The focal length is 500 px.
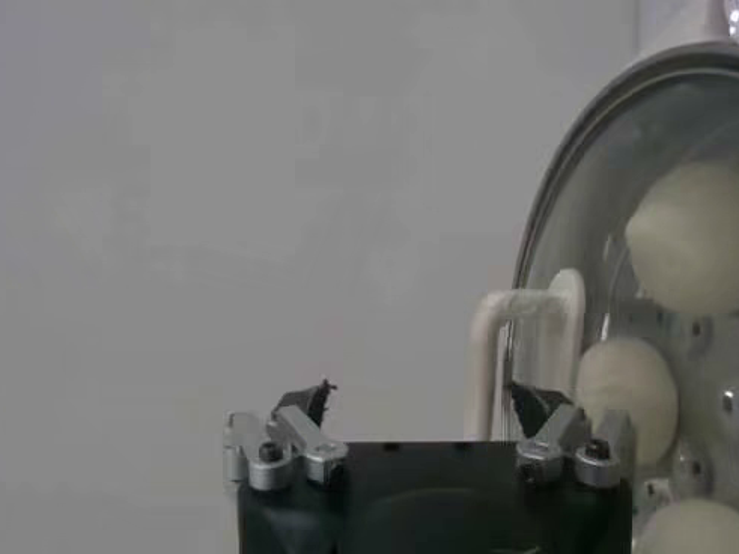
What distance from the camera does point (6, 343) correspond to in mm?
524

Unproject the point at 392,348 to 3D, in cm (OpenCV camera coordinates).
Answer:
(2.6, 7.9, 55.0)

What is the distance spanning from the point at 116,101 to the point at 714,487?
62.0 cm

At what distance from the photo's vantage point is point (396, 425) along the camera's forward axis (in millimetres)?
548

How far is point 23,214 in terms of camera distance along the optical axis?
0.534 meters

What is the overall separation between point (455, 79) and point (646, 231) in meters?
0.387

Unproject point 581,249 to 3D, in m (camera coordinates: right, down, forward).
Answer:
(0.133, -0.017, 0.304)

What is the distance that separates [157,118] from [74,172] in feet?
0.341

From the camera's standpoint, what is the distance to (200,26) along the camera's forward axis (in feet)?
1.851

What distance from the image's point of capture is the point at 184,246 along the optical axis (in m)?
0.544

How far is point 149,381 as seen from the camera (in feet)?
1.752

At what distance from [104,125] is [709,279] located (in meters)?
0.574

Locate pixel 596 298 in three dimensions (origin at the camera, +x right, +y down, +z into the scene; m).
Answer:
(0.149, 0.014, 0.316)

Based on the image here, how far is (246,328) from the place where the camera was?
0.544 meters

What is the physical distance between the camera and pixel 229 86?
1.839 ft

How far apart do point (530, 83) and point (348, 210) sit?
0.865 feet

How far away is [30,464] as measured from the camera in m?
0.519

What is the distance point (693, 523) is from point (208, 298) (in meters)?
0.466
